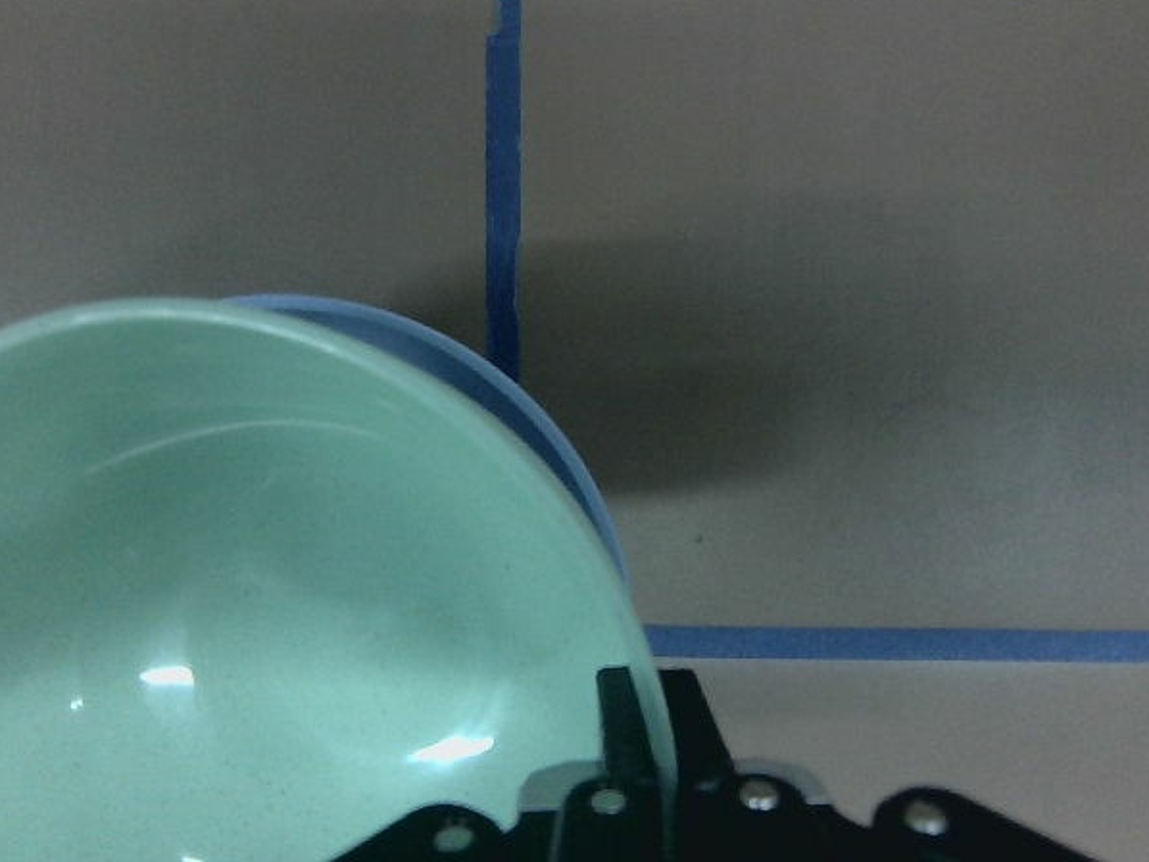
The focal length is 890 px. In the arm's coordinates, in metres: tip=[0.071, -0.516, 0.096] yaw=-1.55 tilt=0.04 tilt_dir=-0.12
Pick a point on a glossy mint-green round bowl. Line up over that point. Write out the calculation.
Glossy mint-green round bowl: at (283, 601)
Where the gripper would land: (624, 573)
Error right in the picture: about -0.081 m
Error up in the picture: about 0.011 m (measured parallel to the ground, though from here the point appears below the landing spot)
Picture right, in the arm's axes = (cos(yaw), sin(yaw)) = (cos(-1.55), sin(-1.55)) = (0.021, -1.000)
Picture up, in the arm's axes = (-sin(yaw), cos(yaw)) = (1.000, 0.021)
Move = error right * picture right + error up * picture up = -0.081 * (0.021, -1.000) + 0.011 * (1.000, 0.021) = (0.009, 0.081) m
Goal = tip + move = (0.071, -0.516) + (0.009, 0.081) = (0.080, -0.435) m
Length of the move = sqrt(0.009^2 + 0.081^2) = 0.081 m
Lined up already (within 0.02 m)? 0.081 >= 0.02, so no
